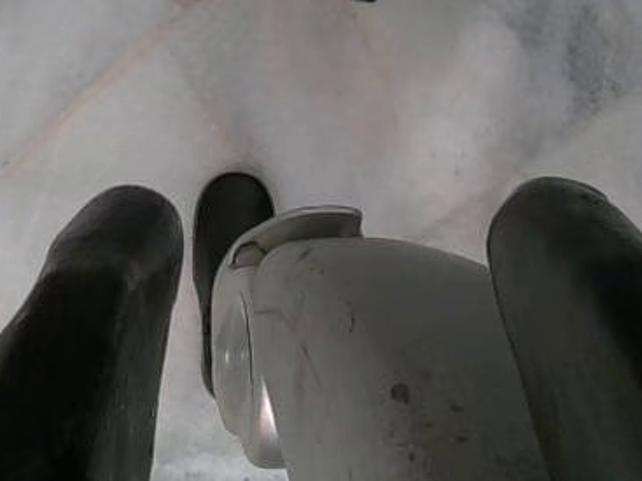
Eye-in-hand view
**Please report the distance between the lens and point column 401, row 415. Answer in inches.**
That's 4.6 inches.

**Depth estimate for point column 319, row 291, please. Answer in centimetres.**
Close to 17.5 centimetres.

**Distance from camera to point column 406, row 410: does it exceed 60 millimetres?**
yep

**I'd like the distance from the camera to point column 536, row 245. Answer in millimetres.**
Estimated at 89 millimetres.

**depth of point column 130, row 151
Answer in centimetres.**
About 57.7 centimetres from the camera.

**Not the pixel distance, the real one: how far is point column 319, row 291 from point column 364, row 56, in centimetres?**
Roughly 45.4 centimetres.

